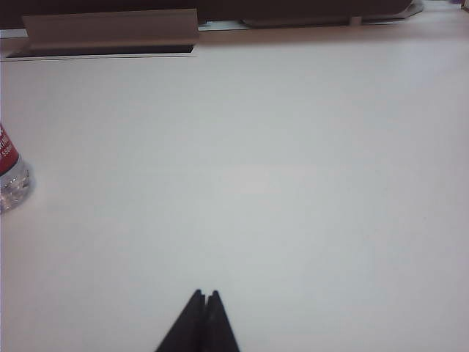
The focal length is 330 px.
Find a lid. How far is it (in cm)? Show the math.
Location: (110, 31)
Edge pixels: (27, 35), (198, 30)
Size in the image = √((198 − 27)² + (35 − 30)²) = 171 px
Real size ≈ 36.3 cm
Distance from the camera = focal length × real size ÷ size in the image = 330 × 36.3 ÷ 171 = 70.1 cm
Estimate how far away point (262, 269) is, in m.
0.238
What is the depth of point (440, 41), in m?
0.586
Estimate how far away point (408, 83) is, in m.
0.463
